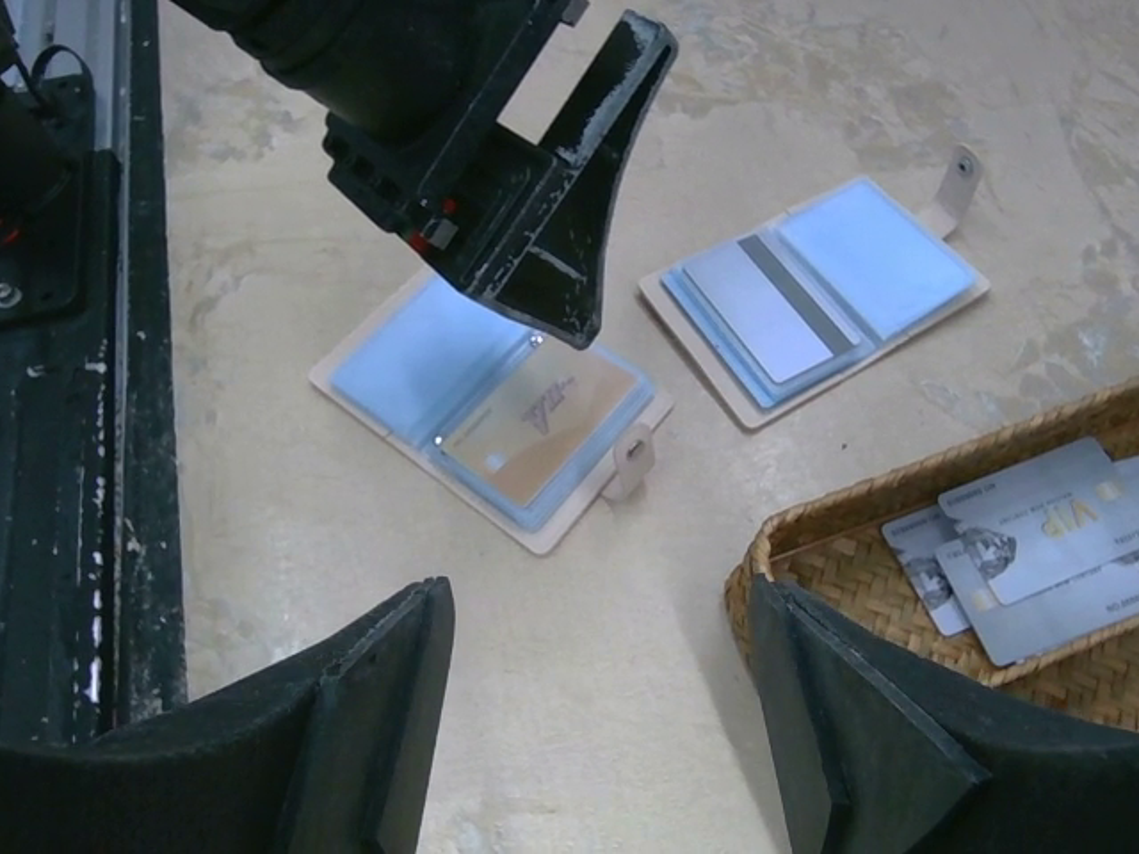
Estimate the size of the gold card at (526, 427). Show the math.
Actual span ~ 8.4 cm
Edge pixels: (481, 477), (595, 352)
Span in pixels = sqrt((595 - 481)**2 + (477 - 352)**2) = 169 px
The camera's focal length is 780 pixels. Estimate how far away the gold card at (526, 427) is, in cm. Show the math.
Distance from the camera = focal length * actual span / span in pixels = 780 * 8.4 / 169 = 38.8 cm
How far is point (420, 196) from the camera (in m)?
0.235
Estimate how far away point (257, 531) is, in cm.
36.2
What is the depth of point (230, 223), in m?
0.455
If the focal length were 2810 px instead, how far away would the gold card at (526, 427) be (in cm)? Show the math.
Distance from the camera = focal length * actual span / span in pixels = 2810 * 8.4 / 169 = 139.7 cm
